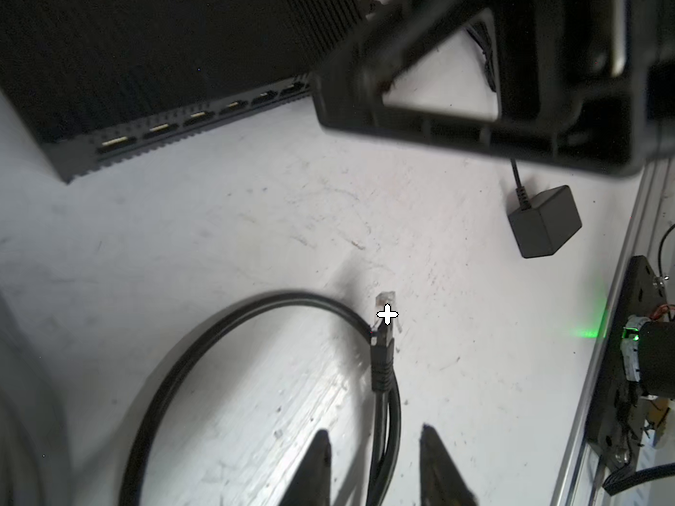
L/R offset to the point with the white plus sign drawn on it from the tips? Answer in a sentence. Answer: I need to move sideways to line up with the point with the white plus sign drawn on it, and the move is 0.7 centimetres to the right.
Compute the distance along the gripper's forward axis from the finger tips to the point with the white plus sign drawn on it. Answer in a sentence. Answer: Measured along the approach axis, the fingertips are short of the point with the white plus sign drawn on it by 6.5 centimetres.
